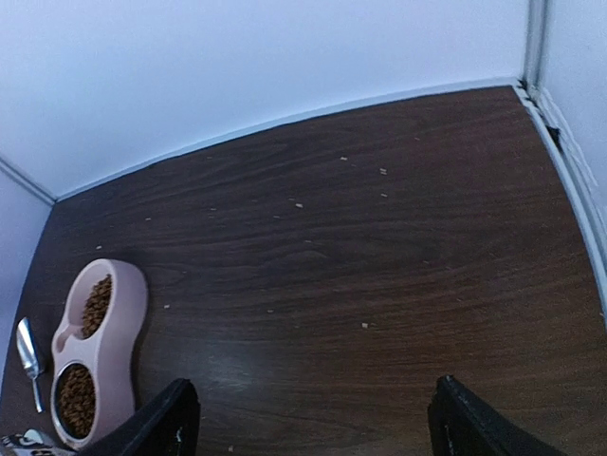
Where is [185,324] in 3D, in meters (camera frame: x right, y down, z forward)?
(-0.156, 0.124, 0.375)

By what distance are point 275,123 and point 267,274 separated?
0.261m

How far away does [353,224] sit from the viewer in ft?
1.196

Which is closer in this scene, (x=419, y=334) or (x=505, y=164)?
(x=419, y=334)

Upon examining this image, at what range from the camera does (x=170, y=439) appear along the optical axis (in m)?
0.074

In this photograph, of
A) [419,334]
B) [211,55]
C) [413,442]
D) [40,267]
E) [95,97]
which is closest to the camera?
[413,442]

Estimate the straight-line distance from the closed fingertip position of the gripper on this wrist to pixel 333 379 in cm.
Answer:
21.6

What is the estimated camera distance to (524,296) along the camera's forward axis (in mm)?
257

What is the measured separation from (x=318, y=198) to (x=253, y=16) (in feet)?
0.866

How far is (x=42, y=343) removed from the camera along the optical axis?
46.8 centimetres

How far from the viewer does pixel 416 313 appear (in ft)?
0.952

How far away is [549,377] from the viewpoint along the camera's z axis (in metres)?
0.211

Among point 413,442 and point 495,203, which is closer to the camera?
point 413,442

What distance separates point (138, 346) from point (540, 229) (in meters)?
0.517

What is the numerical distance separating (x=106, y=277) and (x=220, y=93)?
1.130 feet

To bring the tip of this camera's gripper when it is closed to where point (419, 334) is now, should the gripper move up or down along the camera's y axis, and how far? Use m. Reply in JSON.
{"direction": "down", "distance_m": 0.048}

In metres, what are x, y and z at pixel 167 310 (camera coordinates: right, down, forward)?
(-0.190, 0.113, 0.395)

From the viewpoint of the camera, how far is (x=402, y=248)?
329 millimetres

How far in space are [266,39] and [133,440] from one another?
0.463 meters

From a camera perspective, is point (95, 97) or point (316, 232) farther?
point (95, 97)

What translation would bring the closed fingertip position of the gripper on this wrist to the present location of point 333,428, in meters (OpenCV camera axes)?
(0.022, 0.135, 0.169)

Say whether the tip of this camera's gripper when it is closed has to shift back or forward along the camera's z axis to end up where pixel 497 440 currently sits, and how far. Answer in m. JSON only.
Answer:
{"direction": "back", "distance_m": 0.040}

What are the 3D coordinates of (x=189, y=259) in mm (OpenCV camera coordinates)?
(-165, 47, 426)

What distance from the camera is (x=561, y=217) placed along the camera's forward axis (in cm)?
27.5

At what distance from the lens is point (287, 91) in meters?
0.472

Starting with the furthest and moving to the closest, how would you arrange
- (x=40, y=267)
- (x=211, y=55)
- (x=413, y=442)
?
(x=40, y=267), (x=211, y=55), (x=413, y=442)

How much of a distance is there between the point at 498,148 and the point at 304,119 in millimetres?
289
